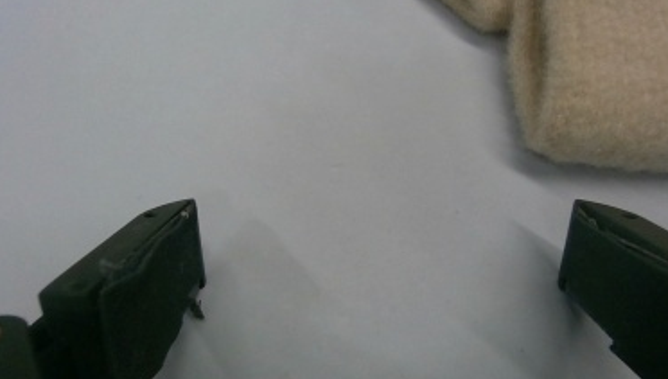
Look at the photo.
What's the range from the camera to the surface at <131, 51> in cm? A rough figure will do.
approx. 14 centimeters
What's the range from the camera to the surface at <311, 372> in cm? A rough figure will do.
approx. 9 centimeters
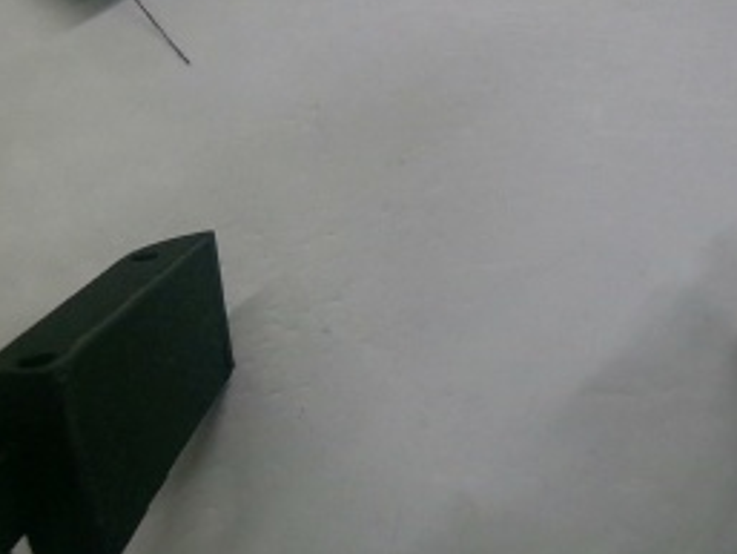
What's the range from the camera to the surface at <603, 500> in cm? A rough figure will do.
approx. 9 centimeters
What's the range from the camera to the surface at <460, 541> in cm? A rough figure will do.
approx. 9 centimeters
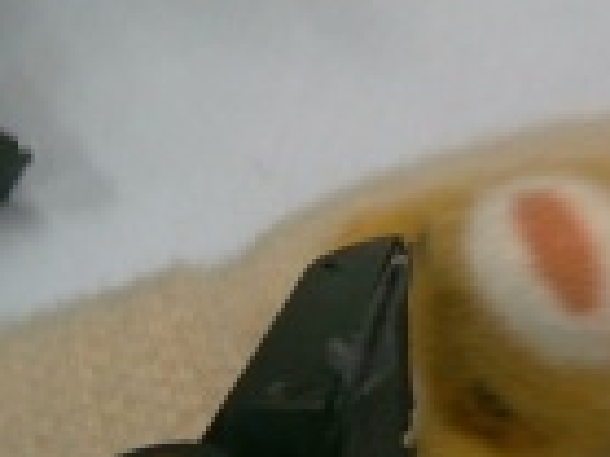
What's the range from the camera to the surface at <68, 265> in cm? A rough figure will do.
approx. 20 centimeters
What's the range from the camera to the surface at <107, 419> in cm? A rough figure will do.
approx. 17 centimeters
